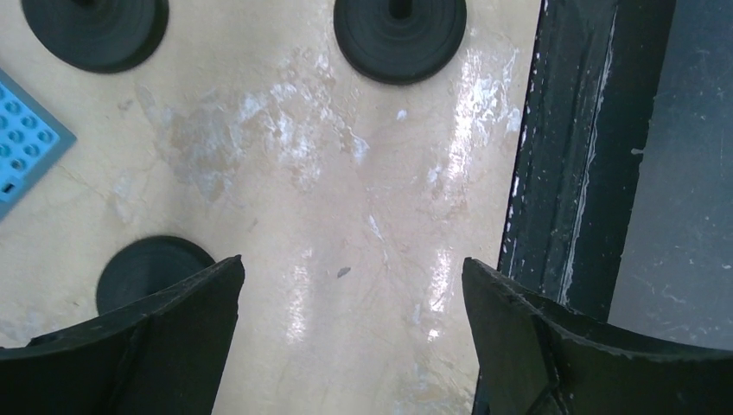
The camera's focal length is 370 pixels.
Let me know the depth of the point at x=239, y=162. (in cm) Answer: approximately 32.6 cm
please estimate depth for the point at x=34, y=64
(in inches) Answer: approximately 12.2 in
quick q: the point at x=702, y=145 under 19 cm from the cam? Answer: no
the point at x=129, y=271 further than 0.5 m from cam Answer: no
